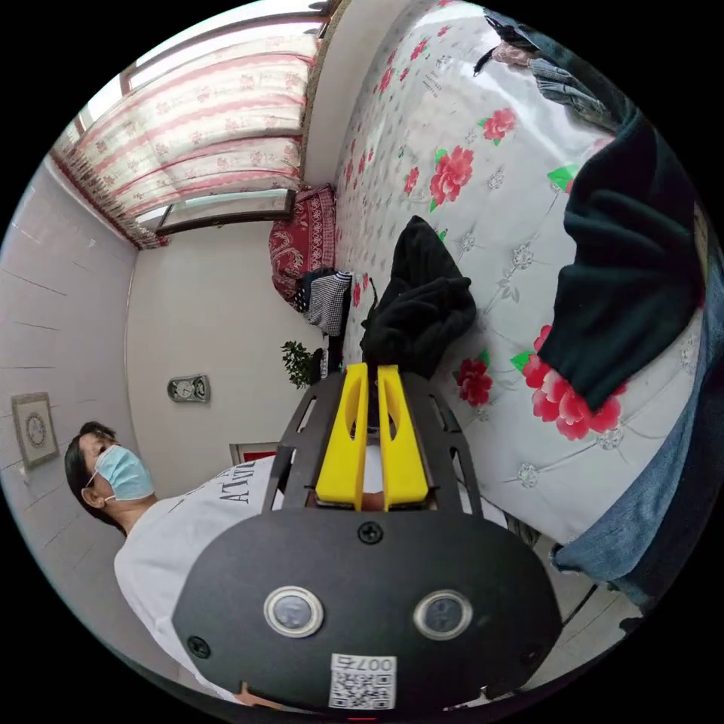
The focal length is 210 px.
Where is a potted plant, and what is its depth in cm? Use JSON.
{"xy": [298, 363], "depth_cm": 158.9}
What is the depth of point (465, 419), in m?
0.291
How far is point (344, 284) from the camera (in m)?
0.998
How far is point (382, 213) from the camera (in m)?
0.566
